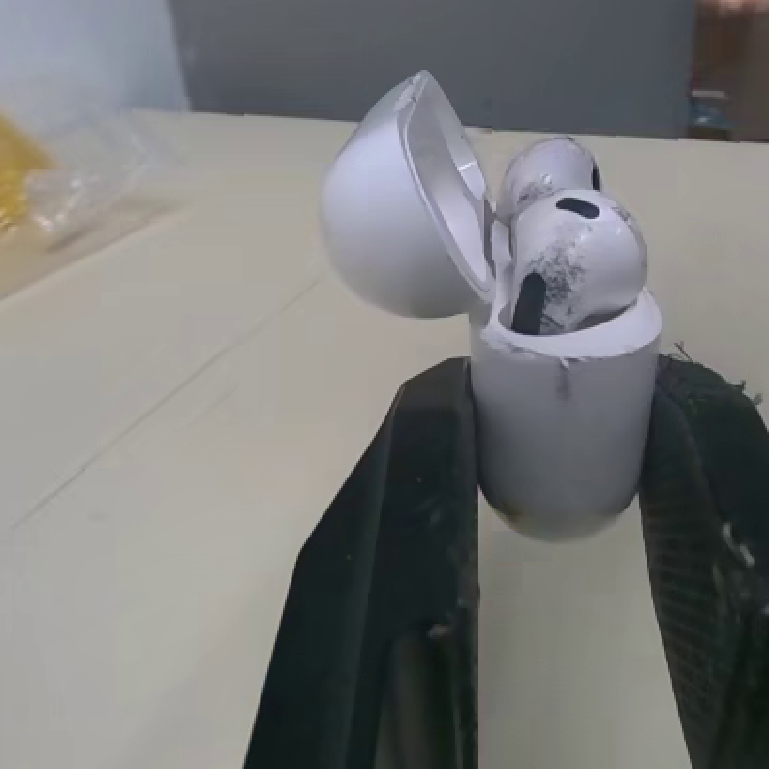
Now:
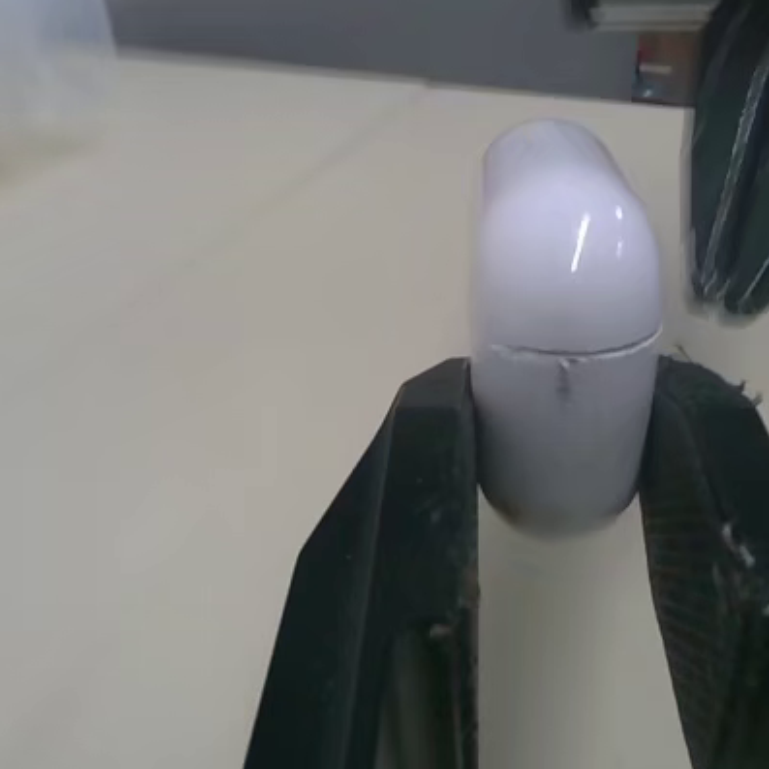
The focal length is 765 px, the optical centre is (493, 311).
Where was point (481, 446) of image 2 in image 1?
on the gripper
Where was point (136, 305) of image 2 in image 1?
[222, 351]
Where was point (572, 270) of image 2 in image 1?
moved
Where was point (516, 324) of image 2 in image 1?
moved
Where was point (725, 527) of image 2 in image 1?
on the gripper
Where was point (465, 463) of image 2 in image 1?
on the gripper
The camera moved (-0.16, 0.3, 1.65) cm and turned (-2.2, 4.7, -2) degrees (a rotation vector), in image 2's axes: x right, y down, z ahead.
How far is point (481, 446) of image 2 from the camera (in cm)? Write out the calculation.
Same point in image 1: it moves with the camera, so can't triangulate
Estimated depth ~ 8.2 cm
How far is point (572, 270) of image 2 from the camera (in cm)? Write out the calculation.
Same point in image 1: it moved, so can't triangulate
Estimated depth ~ 7.1 cm
